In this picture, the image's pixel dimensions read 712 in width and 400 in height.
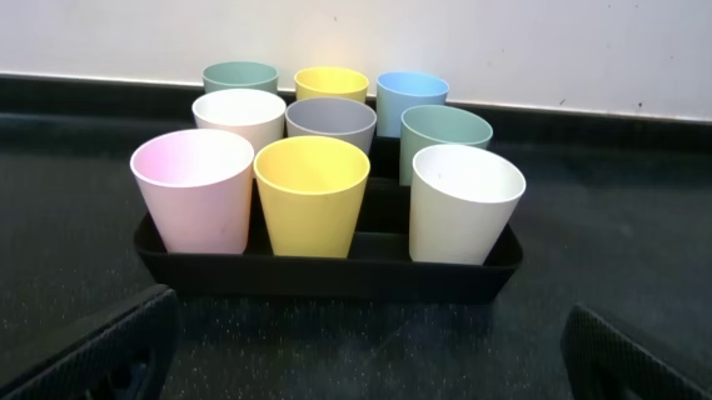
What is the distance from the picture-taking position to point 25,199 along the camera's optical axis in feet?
1.148

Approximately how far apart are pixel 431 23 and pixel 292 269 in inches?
12.43

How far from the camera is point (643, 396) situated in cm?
6.3

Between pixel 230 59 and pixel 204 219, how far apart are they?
0.881 feet

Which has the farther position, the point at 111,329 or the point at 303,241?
the point at 303,241

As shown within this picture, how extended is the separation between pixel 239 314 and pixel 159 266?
2.37 inches

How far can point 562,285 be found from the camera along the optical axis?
313 millimetres

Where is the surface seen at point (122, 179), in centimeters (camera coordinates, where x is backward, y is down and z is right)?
(-38.6, -2.0, -22.6)

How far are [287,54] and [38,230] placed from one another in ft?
0.948

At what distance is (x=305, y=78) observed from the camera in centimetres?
40.5

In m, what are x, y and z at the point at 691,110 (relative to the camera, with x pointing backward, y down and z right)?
(-0.508, -0.112, 0.420)

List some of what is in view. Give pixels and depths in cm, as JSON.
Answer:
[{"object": "black tray", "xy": [335, 275], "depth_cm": 26.6}]

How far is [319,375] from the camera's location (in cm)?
23.7

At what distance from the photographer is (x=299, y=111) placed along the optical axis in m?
0.356

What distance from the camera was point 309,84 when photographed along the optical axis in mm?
409

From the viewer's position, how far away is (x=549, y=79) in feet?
1.557

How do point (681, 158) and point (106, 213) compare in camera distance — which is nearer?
point (106, 213)

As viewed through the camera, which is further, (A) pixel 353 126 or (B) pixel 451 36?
(B) pixel 451 36
